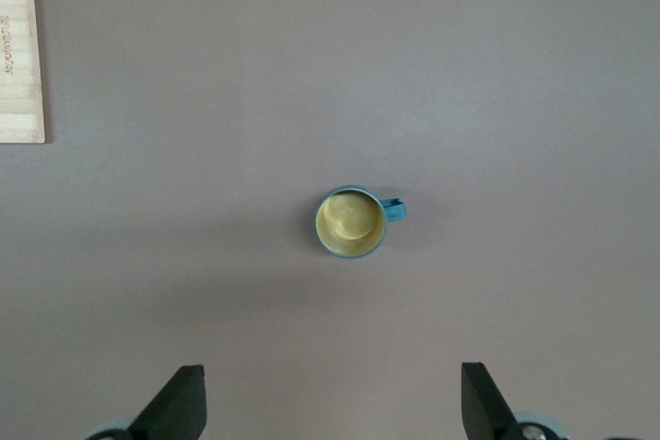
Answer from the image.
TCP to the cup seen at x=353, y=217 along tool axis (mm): 402
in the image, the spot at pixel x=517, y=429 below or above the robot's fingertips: below
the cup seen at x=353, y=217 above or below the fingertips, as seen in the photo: above
